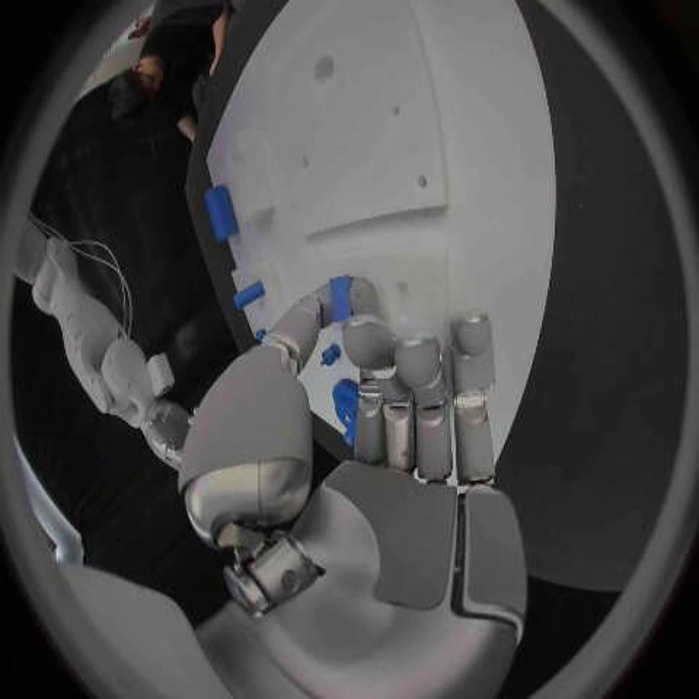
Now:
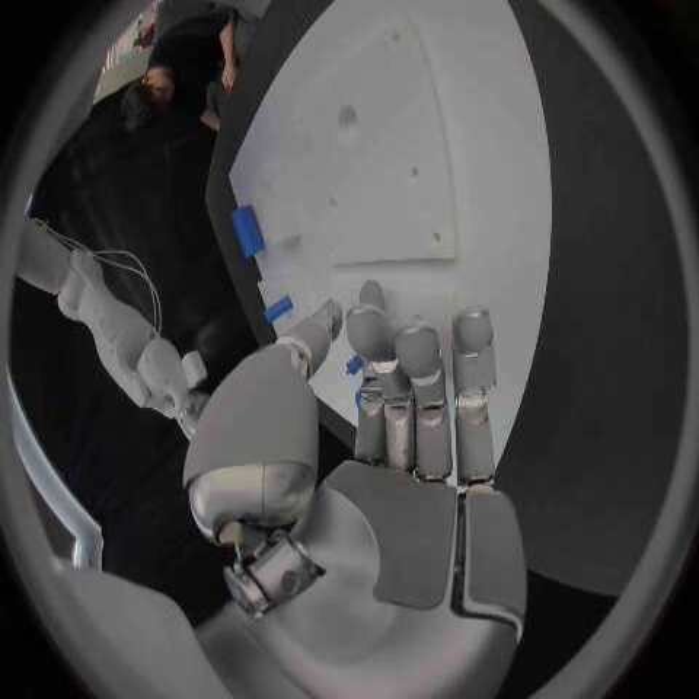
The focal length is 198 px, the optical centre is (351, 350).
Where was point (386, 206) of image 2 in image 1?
[364, 154]
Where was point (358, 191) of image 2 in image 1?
[334, 144]
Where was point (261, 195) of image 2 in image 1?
[235, 172]
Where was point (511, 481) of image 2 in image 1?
[511, 478]
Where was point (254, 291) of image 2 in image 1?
[230, 283]
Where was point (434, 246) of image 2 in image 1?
[420, 194]
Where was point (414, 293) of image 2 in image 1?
[397, 254]
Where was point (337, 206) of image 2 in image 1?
[310, 165]
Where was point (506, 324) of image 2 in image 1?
[507, 286]
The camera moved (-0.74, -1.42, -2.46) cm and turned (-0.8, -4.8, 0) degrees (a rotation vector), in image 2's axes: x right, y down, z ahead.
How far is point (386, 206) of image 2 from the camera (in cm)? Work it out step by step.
Same point in image 1: (364, 154)
Lens distortion: too large to triangulate
Depth ≈ 10.9 cm
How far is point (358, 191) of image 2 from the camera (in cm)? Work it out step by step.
Same point in image 1: (334, 144)
Lens distortion: too large to triangulate
Depth ≈ 11.7 cm
